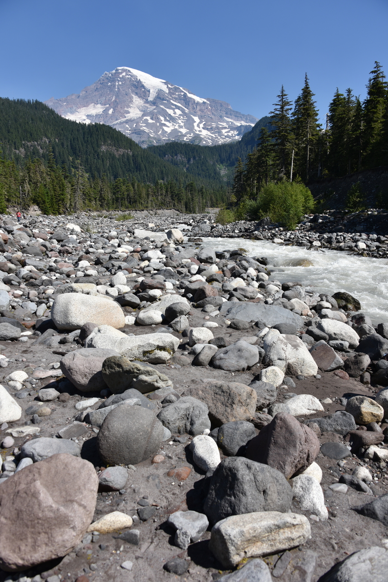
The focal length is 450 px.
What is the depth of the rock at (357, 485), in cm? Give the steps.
Edges: (339, 478), (372, 492)
True span ≈ 18.6 cm
Span in pixels = sqrt((372 - 339)^2 + (492 - 478)^2) = 36 px
Distance = focal length * true span / span in pixels = 450 * 18.6 / 36 = 232.5 cm
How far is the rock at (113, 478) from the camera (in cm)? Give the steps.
Edges: (98, 476), (128, 476)
True span ≈ 17.6 cm
Span in pixels = 128 - 98 = 30 px
Distance = focal length * true span / span in pixels = 450 * 17.6 / 30 = 264.0 cm
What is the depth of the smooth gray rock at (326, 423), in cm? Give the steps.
Edges: (306, 424), (348, 412)
True span ≈ 32.6 cm
Span in pixels = sqrt((348 - 306)^2 + (424 - 412)^2) = 44 px
Distance = focal length * true span / span in pixels = 450 * 32.6 / 44 = 333.4 cm
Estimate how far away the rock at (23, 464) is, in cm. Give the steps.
Edges: (14, 471), (33, 461)
True span ≈ 11.4 cm
Span in pixels = sqrt((33 - 14)^2 + (471 - 461)^2) = 21 px
Distance = focal length * true span / span in pixels = 450 * 11.4 / 21 = 244.3 cm
